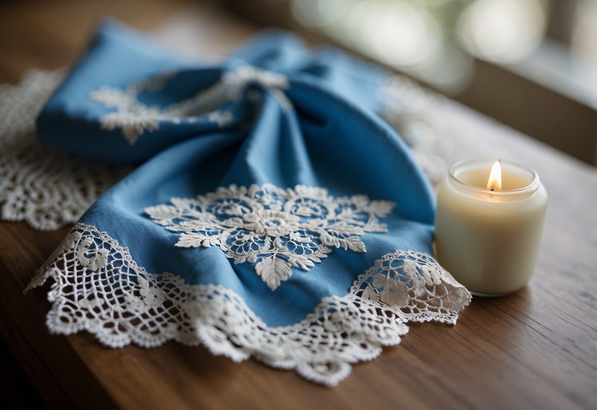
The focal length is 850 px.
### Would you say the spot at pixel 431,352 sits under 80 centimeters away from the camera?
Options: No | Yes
Yes

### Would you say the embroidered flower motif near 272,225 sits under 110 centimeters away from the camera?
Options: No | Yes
Yes

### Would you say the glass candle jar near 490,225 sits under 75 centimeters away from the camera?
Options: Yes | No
Yes

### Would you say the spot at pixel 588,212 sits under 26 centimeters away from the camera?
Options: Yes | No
No

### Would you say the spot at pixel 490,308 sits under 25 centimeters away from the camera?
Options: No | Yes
No

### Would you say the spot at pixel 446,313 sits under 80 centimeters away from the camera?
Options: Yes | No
Yes

